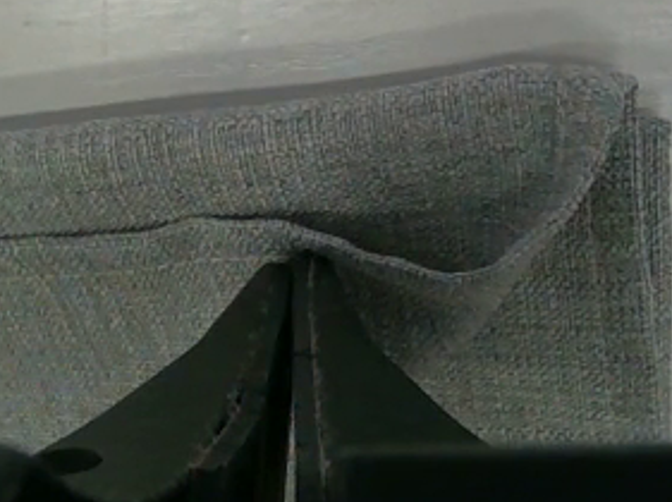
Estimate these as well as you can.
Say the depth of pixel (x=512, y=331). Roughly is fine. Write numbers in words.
Fifteen centimetres
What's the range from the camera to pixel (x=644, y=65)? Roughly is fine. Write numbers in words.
Fourteen centimetres
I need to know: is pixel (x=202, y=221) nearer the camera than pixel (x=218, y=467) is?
No
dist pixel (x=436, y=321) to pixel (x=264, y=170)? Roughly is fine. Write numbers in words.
Four centimetres
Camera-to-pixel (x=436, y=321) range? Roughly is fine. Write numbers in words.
Fifteen centimetres
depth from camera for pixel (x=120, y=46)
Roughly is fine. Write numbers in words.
Sixteen centimetres
